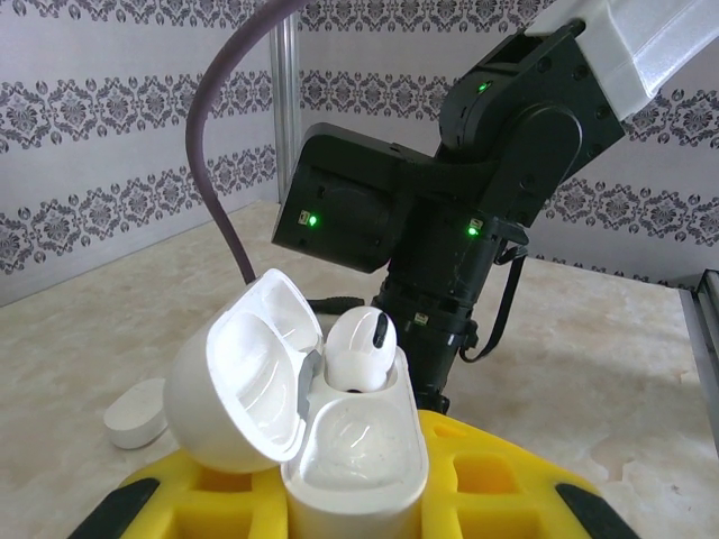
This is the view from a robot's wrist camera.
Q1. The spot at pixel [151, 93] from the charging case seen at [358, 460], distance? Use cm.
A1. 69 cm

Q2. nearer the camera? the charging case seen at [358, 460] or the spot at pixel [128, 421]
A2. the charging case seen at [358, 460]

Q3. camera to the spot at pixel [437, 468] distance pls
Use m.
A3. 0.07 m

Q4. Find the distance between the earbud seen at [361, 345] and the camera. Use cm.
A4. 9 cm

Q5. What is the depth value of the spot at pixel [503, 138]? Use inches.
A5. 8 in

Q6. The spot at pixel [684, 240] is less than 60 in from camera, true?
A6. yes

